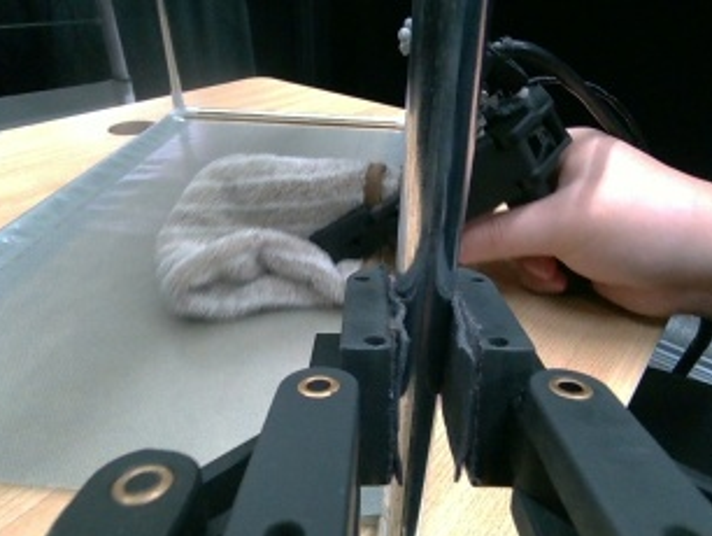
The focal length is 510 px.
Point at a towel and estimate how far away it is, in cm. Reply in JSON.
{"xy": [245, 238], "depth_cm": 26.0}
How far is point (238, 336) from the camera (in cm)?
25.8
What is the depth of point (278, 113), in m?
0.578
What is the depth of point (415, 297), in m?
0.091
